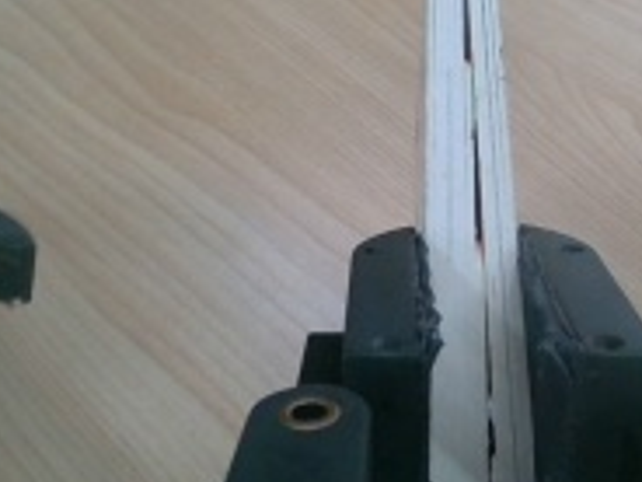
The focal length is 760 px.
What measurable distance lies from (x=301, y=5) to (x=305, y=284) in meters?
0.132

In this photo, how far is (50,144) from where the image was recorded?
0.959 feet

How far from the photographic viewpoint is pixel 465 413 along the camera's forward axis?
8.5 cm

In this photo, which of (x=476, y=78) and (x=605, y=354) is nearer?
(x=605, y=354)

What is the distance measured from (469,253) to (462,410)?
2.5cm

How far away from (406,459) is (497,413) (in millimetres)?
15

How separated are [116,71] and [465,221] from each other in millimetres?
233

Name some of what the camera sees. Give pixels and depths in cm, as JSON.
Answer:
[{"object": "board book", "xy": [469, 179], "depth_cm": 11.7}]

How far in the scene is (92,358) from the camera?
243 millimetres

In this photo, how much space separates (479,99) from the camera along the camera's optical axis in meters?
0.139

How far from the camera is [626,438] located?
0.072 meters

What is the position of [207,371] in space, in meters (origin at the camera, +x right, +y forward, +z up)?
(-0.033, 0.235, -0.040)

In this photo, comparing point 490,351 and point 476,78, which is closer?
point 490,351

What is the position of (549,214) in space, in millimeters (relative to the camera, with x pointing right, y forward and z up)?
(77, 249, 9)

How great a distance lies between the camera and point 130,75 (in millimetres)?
307

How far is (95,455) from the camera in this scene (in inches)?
8.89

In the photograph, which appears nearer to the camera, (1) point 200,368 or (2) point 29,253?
(2) point 29,253

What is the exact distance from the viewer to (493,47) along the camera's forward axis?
15.5 centimetres
